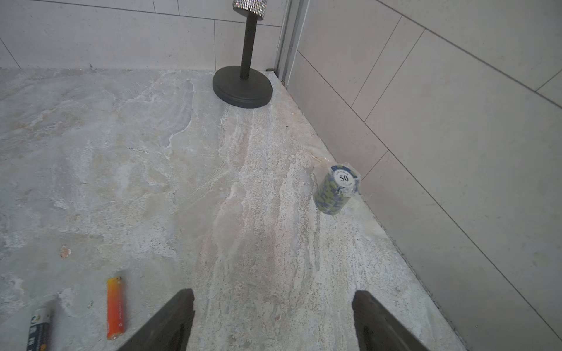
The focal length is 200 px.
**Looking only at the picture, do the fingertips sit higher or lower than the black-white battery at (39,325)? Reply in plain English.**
The fingertips are higher in the picture.

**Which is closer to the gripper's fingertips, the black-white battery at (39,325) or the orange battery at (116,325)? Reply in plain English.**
Looks like the orange battery.

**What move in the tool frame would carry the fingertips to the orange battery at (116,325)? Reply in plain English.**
It's 4.8 inches left, 2.8 inches down and 1.1 inches forward.

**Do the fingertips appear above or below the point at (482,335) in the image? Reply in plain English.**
In the image, the fingertips are above the point at (482,335).

